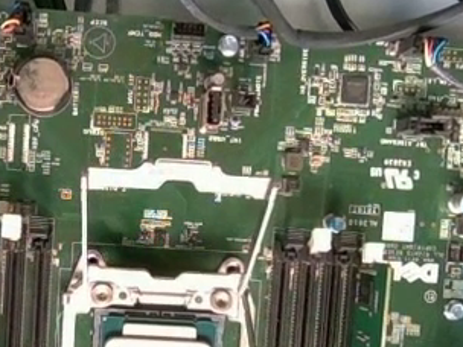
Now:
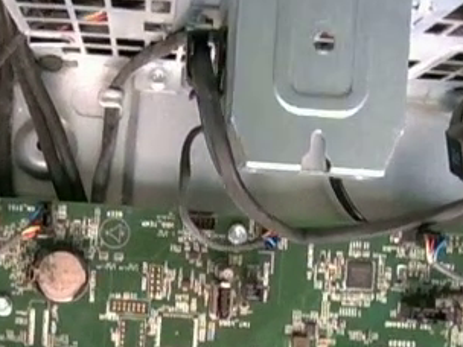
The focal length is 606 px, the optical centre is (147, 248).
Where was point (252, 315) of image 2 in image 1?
[243, 131]
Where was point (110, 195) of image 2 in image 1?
[94, 9]
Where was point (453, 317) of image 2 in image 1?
[450, 134]
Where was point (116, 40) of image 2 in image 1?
out of view
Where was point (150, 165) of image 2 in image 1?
out of view
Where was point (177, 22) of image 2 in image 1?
out of view
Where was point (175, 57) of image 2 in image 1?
out of view
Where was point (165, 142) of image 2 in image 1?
out of view
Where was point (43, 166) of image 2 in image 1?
out of view
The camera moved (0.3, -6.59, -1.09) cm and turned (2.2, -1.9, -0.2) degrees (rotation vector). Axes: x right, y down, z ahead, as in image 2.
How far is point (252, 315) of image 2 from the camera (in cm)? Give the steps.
In image 1: (243, 131)
Lens distortion: small
Corrected for the turn = (243, 131) rotated by (-2.2, 1.9, 0.2) degrees = (263, 155)
Disparity in y = 155 − 315 = -160 px
Pixels from centre = 155 − 248 = -93 px
Depth = (focal length × move down − pixels from centre × move ahead) ÷ disparity = (606 × (-6.59) − (-93) × (-1.09)) ÷ (-160) = (-3993.54 − 101.37) ÷ (-160) = -4094.91 ÷ (-160) = 25.6 cm
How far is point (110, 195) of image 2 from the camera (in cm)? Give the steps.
In image 1: (94, 9)
Lens distortion: small
Corrected for the turn = (94, 9) rotated by (-2.2, 1.9, 0.2) degrees = (116, 36)
Disparity in y = 36 − 195 = -159 px
Pixels from centre = 36 − 248 = -212 px
Depth = (focal length × move down − pixels from centre × move ahead) ÷ disparity = (606 × (-6.59) − (-212) × (-1.09)) ÷ (-159) = (-3993.54 − 231.08) ÷ (-159) = -4224.62 ÷ (-159) = 26.6 cm
